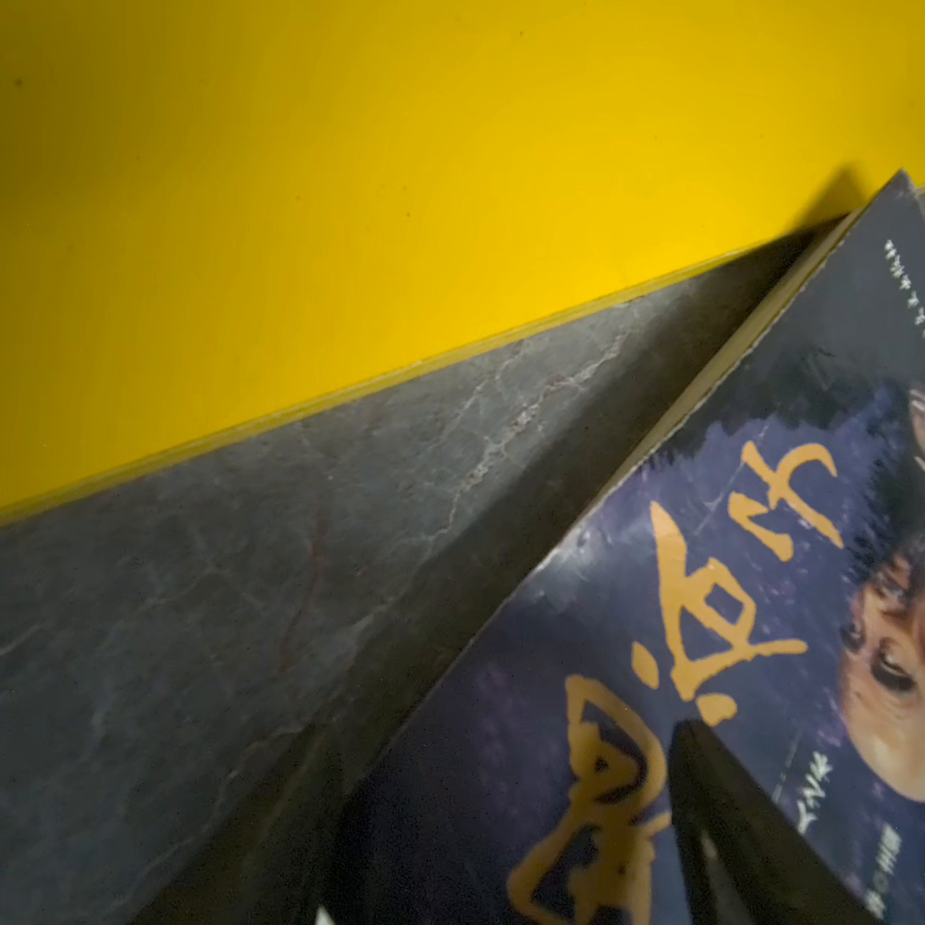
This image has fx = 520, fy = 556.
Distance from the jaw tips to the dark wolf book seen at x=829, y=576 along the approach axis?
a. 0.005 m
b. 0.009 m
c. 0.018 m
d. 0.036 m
d. 0.036 m
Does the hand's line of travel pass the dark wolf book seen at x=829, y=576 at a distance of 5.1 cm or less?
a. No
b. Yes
a. No
